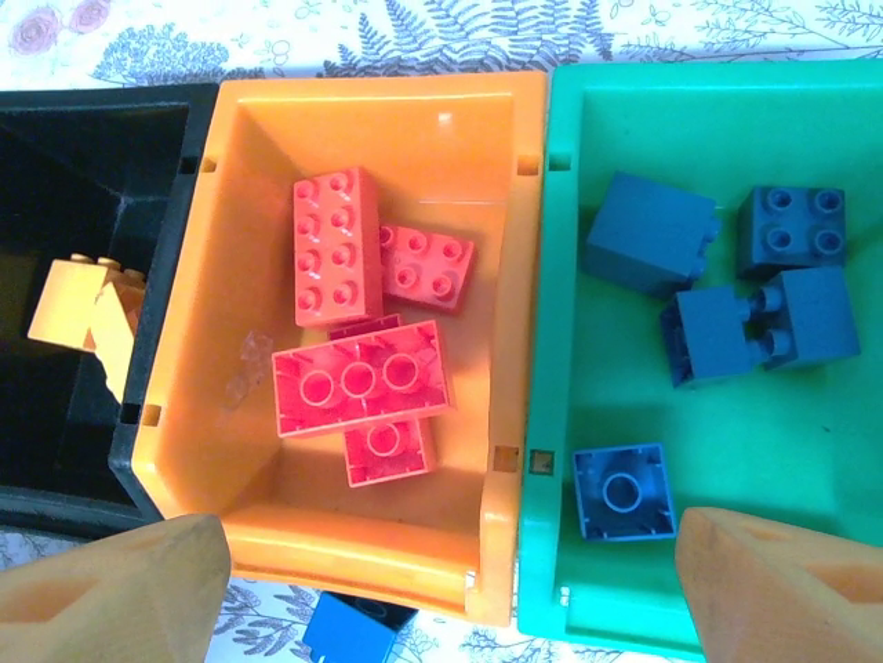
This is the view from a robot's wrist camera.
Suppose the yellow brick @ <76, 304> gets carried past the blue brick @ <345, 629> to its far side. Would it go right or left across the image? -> Right
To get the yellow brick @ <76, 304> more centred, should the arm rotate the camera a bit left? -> Yes
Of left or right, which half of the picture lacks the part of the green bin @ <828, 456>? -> Left
